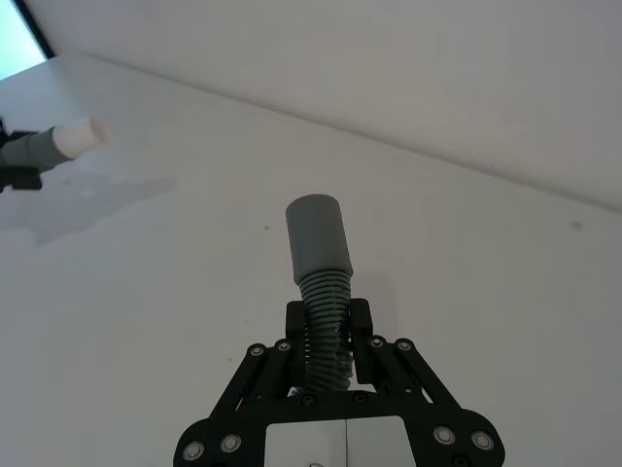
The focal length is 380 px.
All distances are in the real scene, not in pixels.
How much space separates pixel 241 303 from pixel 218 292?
24 mm

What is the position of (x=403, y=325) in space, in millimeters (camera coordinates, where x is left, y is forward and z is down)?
(-67, 282, 68)

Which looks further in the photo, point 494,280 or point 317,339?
point 494,280

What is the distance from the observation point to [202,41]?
48.8cm

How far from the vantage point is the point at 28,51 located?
2.456ft

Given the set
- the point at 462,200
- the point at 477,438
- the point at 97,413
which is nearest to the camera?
the point at 477,438

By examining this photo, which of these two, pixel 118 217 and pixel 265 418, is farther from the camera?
pixel 118 217

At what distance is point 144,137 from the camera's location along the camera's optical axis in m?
0.451

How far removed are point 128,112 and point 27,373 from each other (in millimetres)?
330

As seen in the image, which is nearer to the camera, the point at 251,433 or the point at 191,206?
the point at 251,433

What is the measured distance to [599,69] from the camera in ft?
0.956

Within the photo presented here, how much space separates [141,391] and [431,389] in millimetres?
229

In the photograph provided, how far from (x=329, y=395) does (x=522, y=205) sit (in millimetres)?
285

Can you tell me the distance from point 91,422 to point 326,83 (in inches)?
15.16

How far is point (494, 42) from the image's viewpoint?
12.27 inches

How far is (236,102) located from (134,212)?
0.187 meters

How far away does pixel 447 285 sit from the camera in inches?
11.60

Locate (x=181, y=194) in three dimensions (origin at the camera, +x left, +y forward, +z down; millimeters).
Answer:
(133, 387, -40)

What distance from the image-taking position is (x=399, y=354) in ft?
0.485

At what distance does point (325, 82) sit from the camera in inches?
16.96

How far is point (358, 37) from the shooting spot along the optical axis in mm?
372

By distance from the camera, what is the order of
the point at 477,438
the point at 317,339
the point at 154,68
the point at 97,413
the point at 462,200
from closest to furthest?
1. the point at 477,438
2. the point at 317,339
3. the point at 97,413
4. the point at 462,200
5. the point at 154,68

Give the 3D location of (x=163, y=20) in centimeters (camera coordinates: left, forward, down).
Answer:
(19.7, 50.1, -28.1)
